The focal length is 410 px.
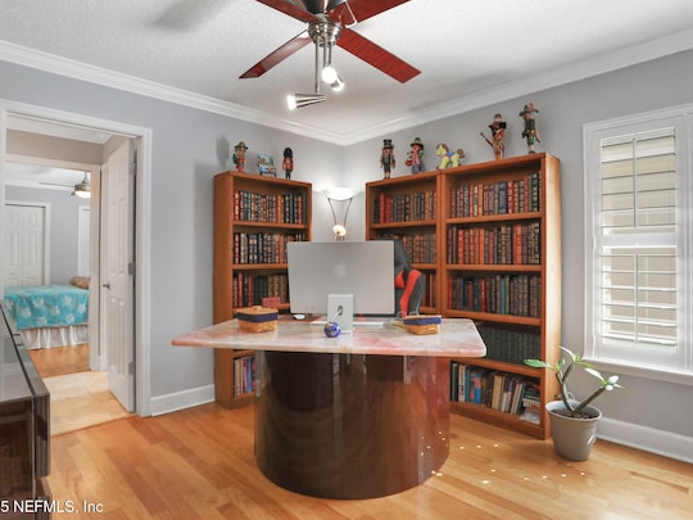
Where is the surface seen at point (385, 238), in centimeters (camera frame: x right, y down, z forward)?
(39, -21, 401)

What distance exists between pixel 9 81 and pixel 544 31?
134 inches

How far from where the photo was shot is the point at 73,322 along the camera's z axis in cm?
589

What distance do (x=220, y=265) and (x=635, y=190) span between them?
322 centimetres

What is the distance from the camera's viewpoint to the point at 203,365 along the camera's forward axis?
3694 mm

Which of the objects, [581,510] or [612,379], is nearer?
[581,510]

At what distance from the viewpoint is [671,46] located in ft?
7.97

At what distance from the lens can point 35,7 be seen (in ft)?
7.70

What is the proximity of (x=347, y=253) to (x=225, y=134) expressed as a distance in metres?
2.29

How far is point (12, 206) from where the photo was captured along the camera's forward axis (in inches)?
295

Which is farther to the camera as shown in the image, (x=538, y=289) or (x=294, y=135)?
(x=294, y=135)

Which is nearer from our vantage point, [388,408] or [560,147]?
[388,408]

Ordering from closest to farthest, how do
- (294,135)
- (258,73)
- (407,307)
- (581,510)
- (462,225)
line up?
(581,510) < (258,73) < (407,307) < (462,225) < (294,135)

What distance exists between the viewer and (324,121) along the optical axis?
4185 mm

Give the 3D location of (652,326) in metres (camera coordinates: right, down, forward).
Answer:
(1.98, 0.43, 2.56)

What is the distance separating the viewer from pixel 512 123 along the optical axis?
128 inches

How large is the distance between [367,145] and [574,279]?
2546mm

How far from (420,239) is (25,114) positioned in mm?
3003

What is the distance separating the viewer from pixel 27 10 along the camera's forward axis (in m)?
2.39

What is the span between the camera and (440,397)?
2316 mm

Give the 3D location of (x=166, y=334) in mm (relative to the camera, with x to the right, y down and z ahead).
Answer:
(-1463, 606, 3481)

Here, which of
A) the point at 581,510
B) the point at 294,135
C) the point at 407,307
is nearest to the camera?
the point at 581,510

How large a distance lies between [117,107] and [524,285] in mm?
3328
